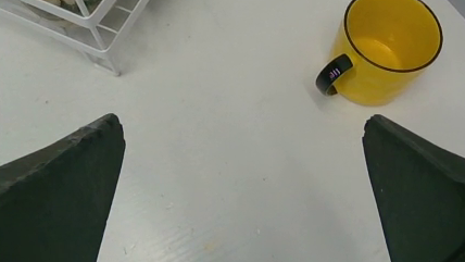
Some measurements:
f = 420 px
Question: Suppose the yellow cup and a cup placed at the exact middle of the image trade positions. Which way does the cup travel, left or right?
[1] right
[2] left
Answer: [1]

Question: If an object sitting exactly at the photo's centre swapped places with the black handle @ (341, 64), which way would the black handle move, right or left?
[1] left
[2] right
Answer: [1]

